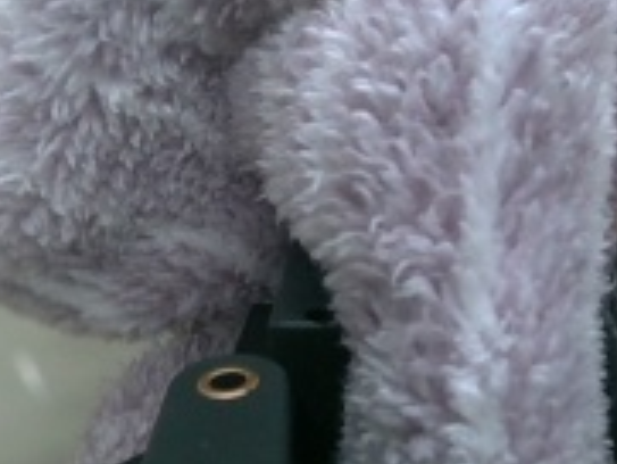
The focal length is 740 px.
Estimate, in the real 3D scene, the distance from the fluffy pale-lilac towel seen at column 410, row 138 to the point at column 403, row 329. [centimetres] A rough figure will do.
2 centimetres

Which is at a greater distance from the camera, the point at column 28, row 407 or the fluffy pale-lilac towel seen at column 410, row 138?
The point at column 28, row 407

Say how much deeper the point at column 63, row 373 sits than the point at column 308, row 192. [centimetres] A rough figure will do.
8 centimetres

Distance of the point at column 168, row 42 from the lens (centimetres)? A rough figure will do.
9 centimetres

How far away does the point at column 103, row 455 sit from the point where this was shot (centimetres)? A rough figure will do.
11 centimetres

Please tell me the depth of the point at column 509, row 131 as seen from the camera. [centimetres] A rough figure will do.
7 centimetres

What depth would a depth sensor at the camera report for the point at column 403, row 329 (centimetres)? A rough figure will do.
7 centimetres

